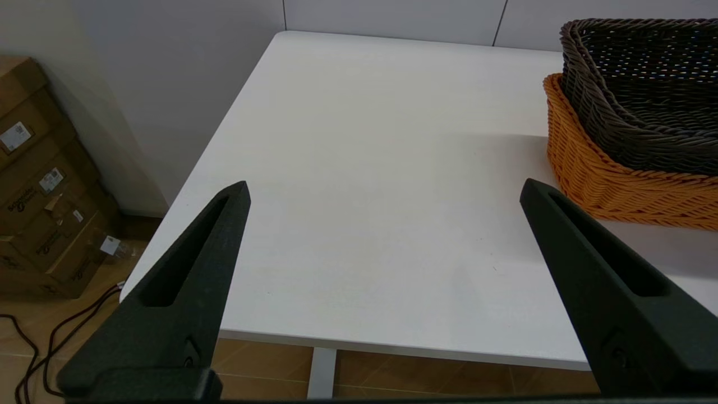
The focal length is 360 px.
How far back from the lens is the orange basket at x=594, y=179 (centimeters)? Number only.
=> 36.0
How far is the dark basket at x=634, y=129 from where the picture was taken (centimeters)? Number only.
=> 31.0
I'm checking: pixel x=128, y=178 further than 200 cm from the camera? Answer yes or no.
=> No
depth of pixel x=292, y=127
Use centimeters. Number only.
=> 46.9
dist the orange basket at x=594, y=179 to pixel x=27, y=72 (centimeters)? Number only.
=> 108.0
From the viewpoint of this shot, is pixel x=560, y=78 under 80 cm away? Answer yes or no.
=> Yes
